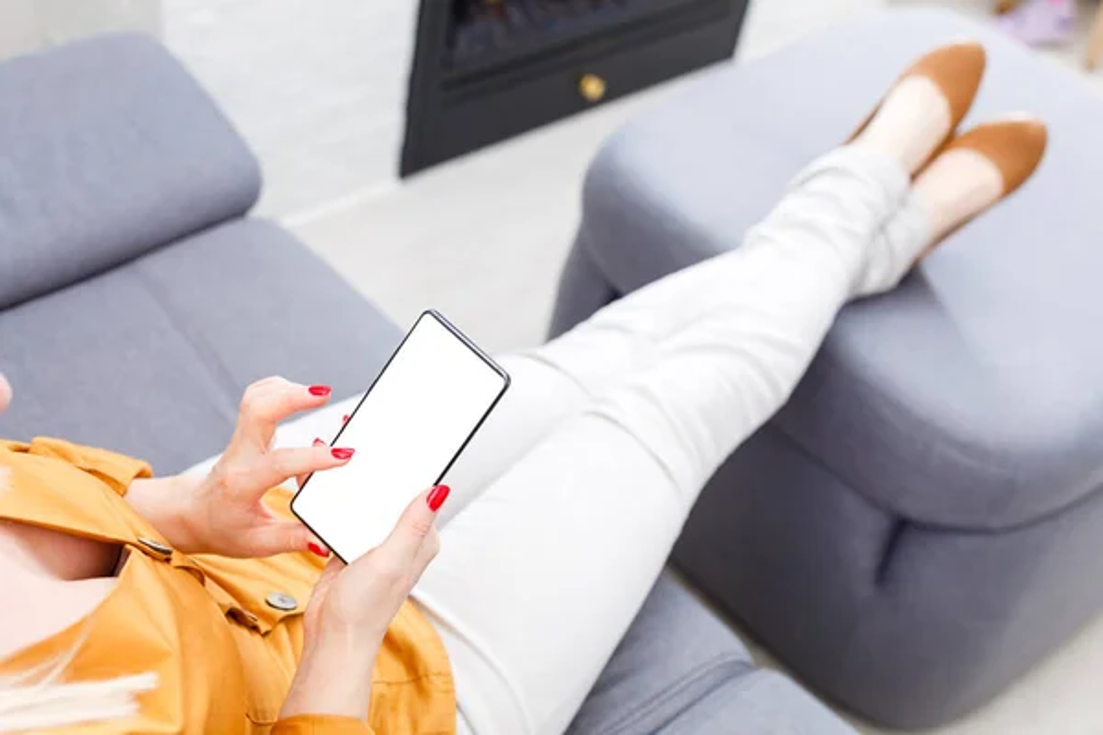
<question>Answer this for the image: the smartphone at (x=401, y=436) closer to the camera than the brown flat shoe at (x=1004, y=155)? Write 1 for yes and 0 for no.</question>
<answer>1</answer>
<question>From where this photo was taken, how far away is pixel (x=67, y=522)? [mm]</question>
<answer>1252</answer>
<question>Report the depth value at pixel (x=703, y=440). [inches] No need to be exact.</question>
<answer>60</answer>
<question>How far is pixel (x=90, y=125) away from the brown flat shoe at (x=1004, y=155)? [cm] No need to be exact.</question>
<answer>84</answer>
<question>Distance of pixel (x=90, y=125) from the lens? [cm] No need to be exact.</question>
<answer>171</answer>
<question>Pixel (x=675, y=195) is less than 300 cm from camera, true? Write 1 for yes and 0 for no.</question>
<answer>1</answer>
